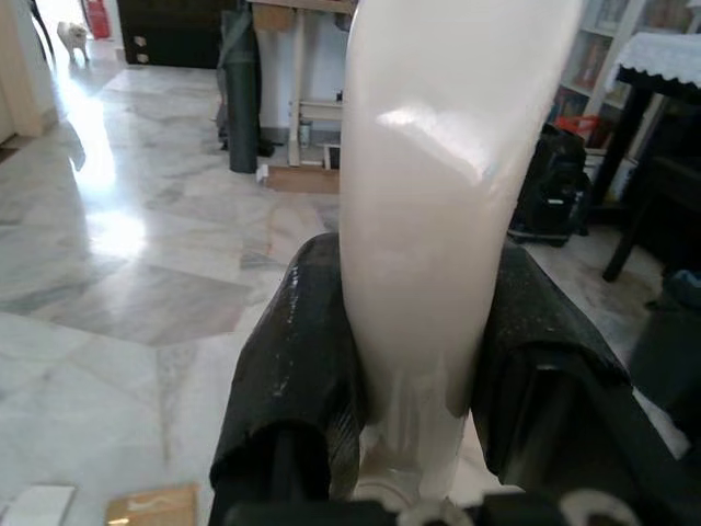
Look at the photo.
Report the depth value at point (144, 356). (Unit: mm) Around 1034 millimetres.
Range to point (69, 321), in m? It's 1.101 metres away.
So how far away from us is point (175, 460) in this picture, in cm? I'd say 84.5 centimetres.
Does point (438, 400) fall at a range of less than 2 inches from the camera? no
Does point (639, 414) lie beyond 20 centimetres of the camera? no
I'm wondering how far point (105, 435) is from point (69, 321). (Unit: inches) It's about 14.6 inches.
